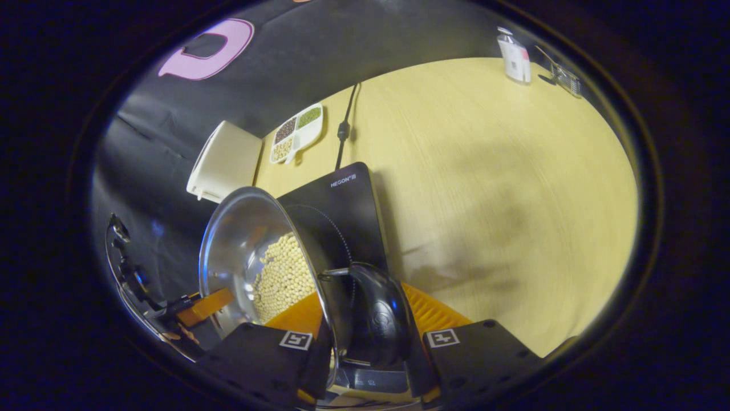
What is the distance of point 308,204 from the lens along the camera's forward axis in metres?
0.224

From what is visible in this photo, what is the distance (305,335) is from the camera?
64 millimetres

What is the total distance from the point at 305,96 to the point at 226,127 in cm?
23.9

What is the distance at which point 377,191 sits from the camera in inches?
10.02

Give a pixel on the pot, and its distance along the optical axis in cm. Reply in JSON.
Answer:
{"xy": [239, 240], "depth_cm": 24.0}

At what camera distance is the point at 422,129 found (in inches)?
9.89

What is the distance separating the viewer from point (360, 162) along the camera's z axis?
0.208 m

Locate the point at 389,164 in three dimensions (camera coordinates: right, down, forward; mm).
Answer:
(35, -76, 259)

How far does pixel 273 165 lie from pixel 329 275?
38.6 centimetres

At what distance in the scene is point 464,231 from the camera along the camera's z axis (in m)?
0.188

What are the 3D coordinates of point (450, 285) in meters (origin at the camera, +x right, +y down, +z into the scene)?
(0.098, 0.097, 0.176)

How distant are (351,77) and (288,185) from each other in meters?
0.342

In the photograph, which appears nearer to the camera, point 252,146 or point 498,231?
point 498,231

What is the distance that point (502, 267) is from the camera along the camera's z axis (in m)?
0.154

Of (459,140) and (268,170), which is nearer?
(459,140)

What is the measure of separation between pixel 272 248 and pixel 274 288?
68 mm

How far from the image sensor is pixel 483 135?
8.00 inches

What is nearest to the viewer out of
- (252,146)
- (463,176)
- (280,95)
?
(463,176)

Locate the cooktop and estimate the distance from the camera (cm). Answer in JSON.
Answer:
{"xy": [342, 199], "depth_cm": 20.4}
